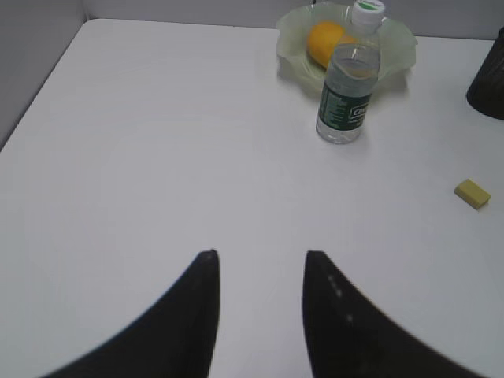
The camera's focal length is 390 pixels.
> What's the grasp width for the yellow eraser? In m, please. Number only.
0.023
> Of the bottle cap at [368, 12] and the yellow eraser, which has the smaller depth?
bottle cap
